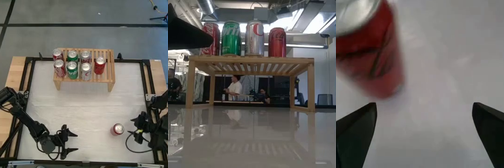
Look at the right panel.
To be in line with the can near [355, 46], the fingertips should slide 1.9 in to the left.
